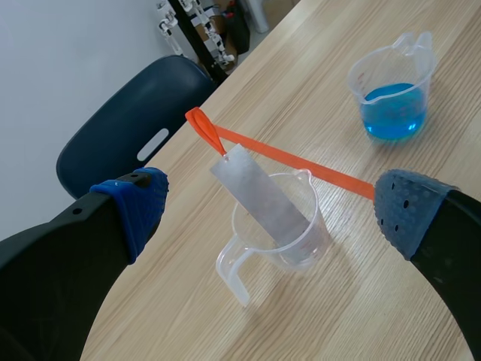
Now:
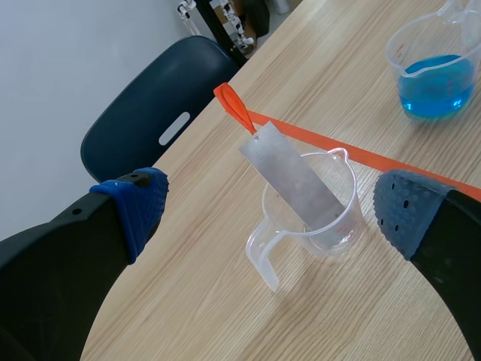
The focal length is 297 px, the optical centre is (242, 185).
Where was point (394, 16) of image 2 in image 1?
[359, 44]
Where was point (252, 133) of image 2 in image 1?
[223, 155]
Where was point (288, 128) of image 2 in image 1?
[262, 147]
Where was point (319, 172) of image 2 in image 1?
[286, 191]
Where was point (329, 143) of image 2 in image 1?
[298, 162]
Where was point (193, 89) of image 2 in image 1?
[172, 106]
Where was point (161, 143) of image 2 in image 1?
[139, 158]
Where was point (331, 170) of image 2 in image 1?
[297, 189]
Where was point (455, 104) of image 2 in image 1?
[410, 128]
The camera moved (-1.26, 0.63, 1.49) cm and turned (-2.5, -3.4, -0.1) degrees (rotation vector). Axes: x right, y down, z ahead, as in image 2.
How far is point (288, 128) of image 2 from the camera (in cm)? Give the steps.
In image 1: (262, 147)
Lens distortion: small
Corrected for the turn = (262, 147) rotated by (2.5, 3.4, 0.1) degrees = (280, 134)
Shift in x = 280 - 288 = -8 px, too small to triangulate
Depth ~ 46.6 cm
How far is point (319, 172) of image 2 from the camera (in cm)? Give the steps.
In image 1: (286, 191)
Lens distortion: small
Corrected for the turn = (286, 191) rotated by (2.5, 3.4, 0.1) degrees = (304, 178)
Shift in x = 304 - 319 = -15 px
Pixels from centre = 304 - 242 = 62 px
Depth = (focal length * move right - pixels from centre * move ahead) / shift = (297 * (-1.26) - 62 * 1.49) / (-15) = (-374.22 - 92.38) / (-15) = -466.6 / (-15) = 31.1 cm
